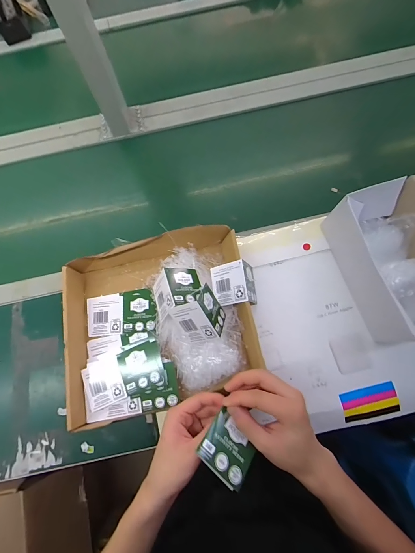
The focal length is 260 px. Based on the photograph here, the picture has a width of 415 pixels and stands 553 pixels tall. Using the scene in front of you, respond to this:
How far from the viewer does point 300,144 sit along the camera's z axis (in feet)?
1.994

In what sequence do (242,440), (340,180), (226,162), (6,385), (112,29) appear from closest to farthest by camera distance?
(242,440) → (6,385) → (340,180) → (226,162) → (112,29)

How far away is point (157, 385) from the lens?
421 mm

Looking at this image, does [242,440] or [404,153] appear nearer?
[242,440]

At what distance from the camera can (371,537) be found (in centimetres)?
29.9

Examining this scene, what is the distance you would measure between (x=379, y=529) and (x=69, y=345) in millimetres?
483

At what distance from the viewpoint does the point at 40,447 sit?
0.437 metres

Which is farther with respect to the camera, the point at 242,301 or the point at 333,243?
the point at 333,243

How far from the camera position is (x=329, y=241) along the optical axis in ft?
1.576

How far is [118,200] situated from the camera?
853 millimetres

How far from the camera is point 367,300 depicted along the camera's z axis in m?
0.415

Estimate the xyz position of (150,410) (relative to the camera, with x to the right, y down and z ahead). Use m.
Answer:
(-0.091, 0.216, 0.422)

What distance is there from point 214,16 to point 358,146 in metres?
0.746

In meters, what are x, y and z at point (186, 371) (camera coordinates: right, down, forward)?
(-0.035, 0.157, 0.431)

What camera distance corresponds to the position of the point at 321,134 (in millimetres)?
613

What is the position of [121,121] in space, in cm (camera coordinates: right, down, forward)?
(-19.6, -35.0, 60.6)

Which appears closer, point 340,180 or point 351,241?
point 351,241

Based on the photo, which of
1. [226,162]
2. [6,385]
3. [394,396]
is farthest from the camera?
[226,162]

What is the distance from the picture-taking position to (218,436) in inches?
11.77

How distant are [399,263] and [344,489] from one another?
320 millimetres

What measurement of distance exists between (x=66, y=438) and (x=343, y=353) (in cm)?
48.1

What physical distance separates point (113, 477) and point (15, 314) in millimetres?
711

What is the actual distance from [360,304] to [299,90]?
0.526 metres
